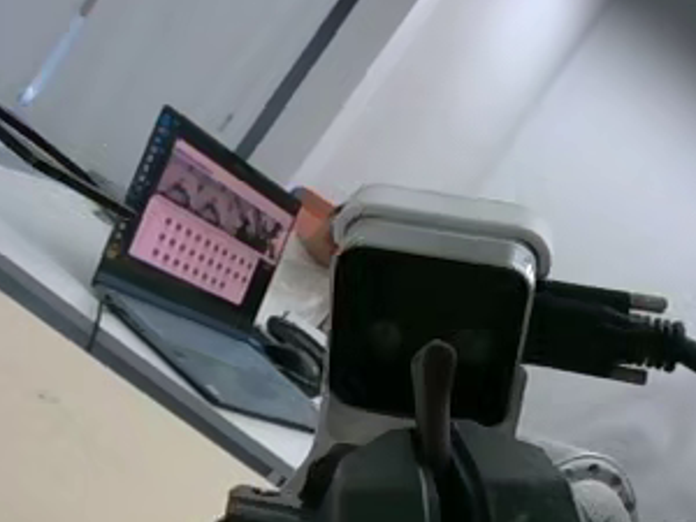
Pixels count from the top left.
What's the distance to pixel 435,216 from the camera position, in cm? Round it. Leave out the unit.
20
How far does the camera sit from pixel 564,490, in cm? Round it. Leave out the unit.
7
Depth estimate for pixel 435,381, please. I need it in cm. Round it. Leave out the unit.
9
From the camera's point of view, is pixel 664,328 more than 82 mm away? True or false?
True
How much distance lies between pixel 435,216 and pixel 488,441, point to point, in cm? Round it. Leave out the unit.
12
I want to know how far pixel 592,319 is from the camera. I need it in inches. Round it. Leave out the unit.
8
